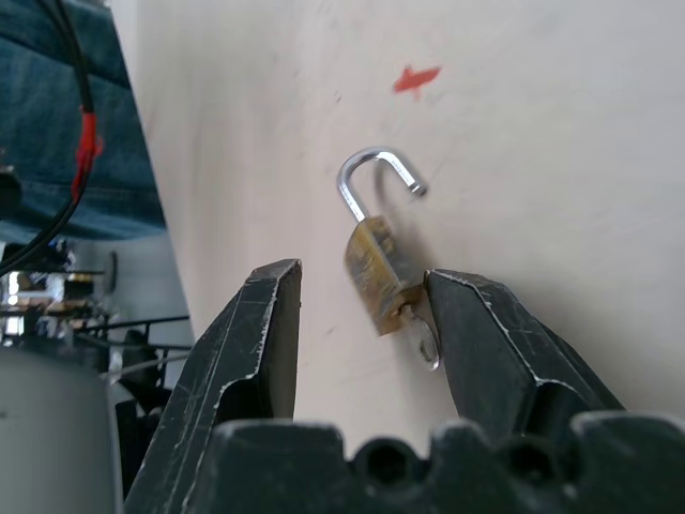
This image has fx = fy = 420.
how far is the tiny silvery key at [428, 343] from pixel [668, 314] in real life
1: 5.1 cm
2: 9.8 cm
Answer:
1
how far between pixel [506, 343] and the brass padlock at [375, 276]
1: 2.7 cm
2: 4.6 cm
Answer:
2
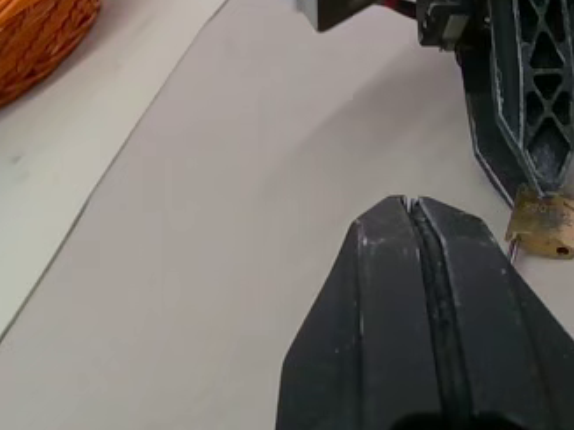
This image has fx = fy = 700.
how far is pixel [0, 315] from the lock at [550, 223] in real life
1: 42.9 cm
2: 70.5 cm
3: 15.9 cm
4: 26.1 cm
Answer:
4
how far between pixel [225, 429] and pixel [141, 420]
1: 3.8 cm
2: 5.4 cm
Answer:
1
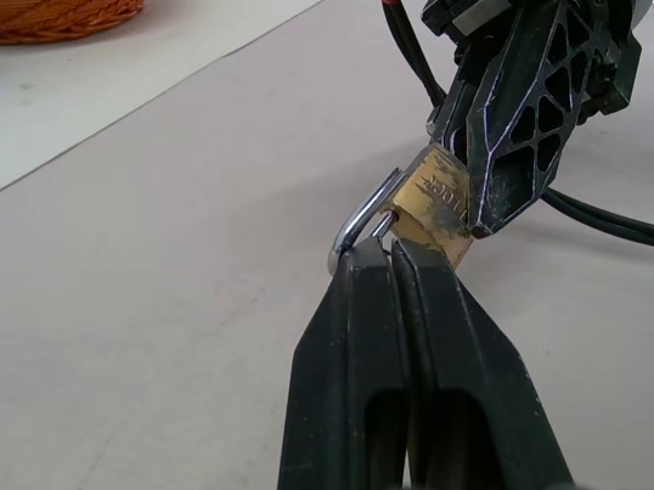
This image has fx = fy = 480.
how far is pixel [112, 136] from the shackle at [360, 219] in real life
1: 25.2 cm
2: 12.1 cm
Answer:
1
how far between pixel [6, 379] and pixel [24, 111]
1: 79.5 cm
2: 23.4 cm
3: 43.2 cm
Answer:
2
